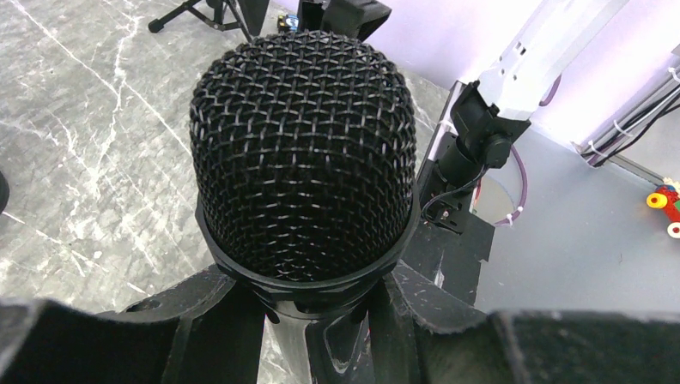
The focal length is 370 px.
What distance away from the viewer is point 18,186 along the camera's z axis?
36.6cm

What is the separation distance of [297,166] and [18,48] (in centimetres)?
61.3

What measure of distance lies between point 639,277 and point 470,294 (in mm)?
311

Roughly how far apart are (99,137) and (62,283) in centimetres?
18.3

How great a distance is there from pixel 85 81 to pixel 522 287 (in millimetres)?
625

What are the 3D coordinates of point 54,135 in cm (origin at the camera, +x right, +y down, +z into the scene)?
(-32.5, -6.5, 41.4)

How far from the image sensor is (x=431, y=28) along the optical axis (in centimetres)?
71.1

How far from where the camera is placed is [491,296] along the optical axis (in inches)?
17.65

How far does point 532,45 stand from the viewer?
379mm

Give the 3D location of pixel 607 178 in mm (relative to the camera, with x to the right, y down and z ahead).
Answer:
(502, -25, 695)

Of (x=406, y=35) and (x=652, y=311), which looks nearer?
(x=652, y=311)

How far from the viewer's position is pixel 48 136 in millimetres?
411

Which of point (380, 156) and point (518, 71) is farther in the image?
point (518, 71)

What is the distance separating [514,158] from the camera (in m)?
0.645

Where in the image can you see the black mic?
(303, 152)

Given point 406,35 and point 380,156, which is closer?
point 380,156

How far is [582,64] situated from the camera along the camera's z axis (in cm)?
65.3

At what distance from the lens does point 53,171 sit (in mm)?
387
